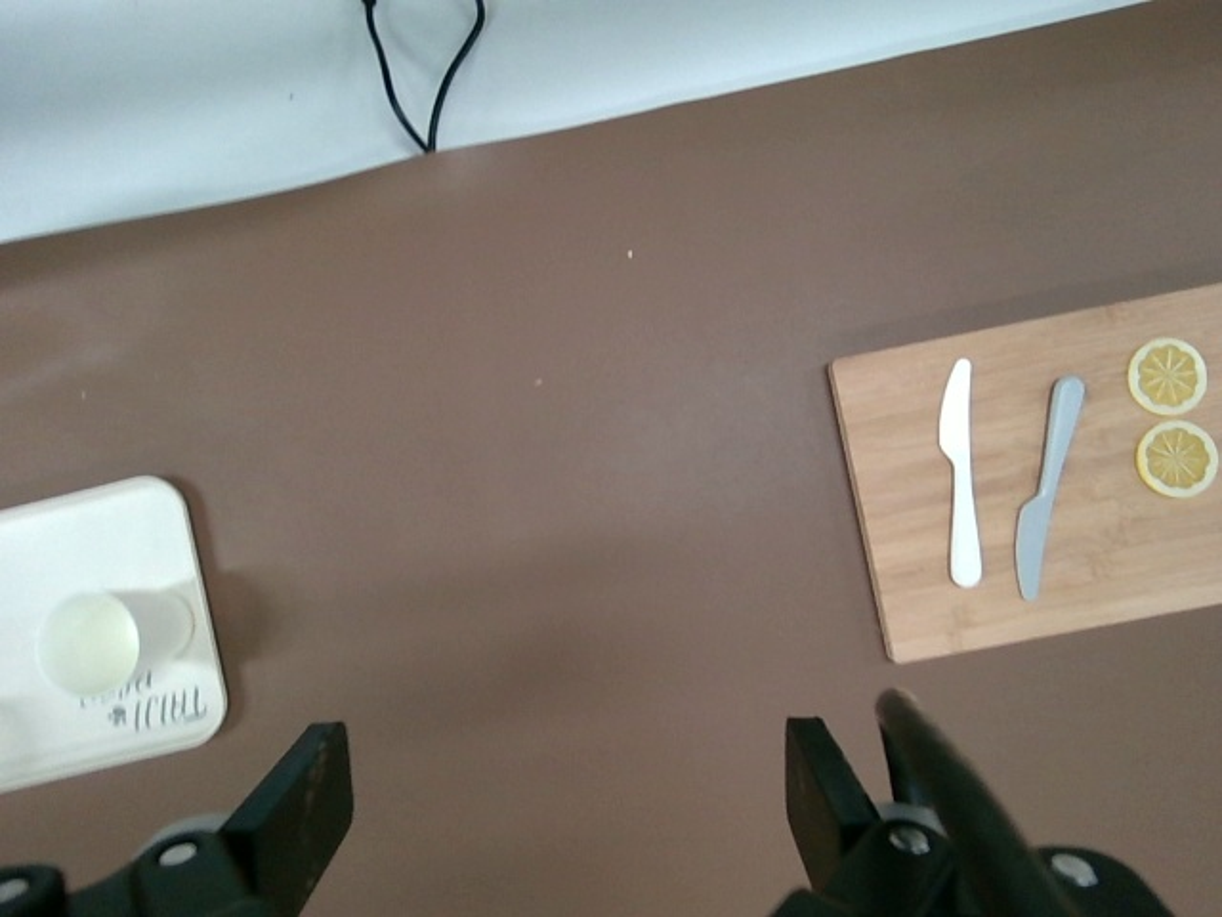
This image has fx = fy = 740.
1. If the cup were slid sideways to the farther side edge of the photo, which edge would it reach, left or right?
right
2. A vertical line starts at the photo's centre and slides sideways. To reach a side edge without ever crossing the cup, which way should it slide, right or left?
right
